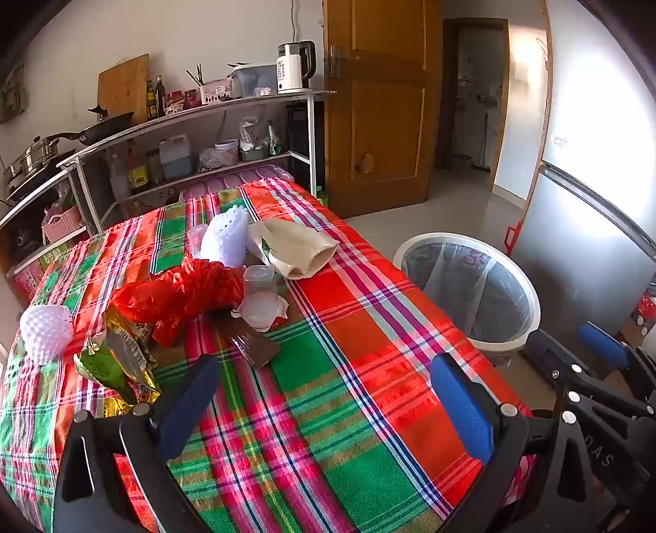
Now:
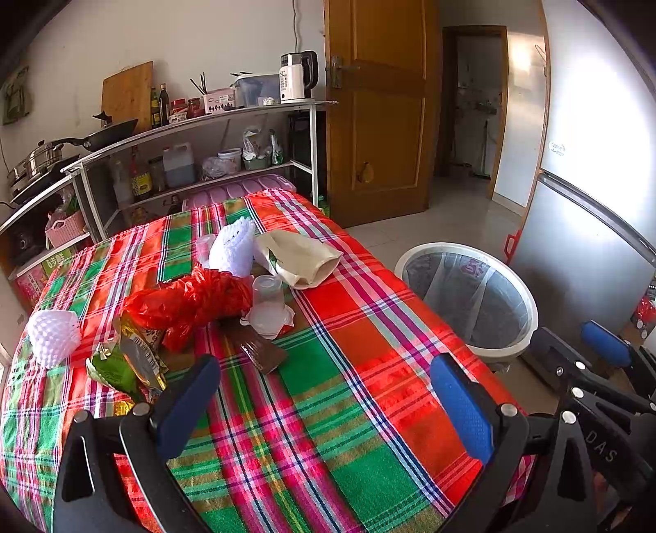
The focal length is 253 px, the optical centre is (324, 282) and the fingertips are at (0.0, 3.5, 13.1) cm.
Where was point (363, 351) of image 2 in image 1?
[359, 345]
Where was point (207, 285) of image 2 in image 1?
[196, 275]
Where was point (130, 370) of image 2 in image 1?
[117, 365]
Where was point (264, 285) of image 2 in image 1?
[255, 276]
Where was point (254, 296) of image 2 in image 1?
[245, 286]
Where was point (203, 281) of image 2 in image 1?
[192, 271]
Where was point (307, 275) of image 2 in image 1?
[301, 264]
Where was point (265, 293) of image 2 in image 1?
[256, 284]
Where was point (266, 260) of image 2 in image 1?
[259, 250]
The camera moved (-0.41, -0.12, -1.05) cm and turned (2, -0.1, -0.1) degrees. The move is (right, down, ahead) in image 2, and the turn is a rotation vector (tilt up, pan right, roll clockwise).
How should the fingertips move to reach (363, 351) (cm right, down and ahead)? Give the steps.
Match in image 1: (359, 345)
Lens distortion: small
Corrected for the turn = (359, 345) rotated by (-2, 0.1, 0.1) degrees = (360, 355)
Shift in y = 355 - 351 = 4 px, too small to triangulate
Depth by eye ≈ 20.1 cm
Right of the camera ≈ 3.2 cm
Down from the camera ≈ 5.7 cm
Offset = (right, down, depth) - fingertips = (3.2, 5.7, 20.1) - (0.0, 3.5, 13.1) = (3.2, 2.2, 7.0) cm
Would closing now pinch that exact spot? no
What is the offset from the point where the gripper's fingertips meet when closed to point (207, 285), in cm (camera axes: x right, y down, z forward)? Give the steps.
Match in image 1: (196, 275)
Lens distortion: too large to triangulate
Depth by eye ≈ 19.2 cm
Right of the camera ≈ -9.6 cm
Down from the camera ≈ 0.2 cm
Offset = (right, down, depth) - fingertips = (-9.6, 0.2, 19.2) - (0.0, 3.5, 13.1) = (-9.6, -3.3, 6.1) cm
Would closing now pinch that exact spot? no
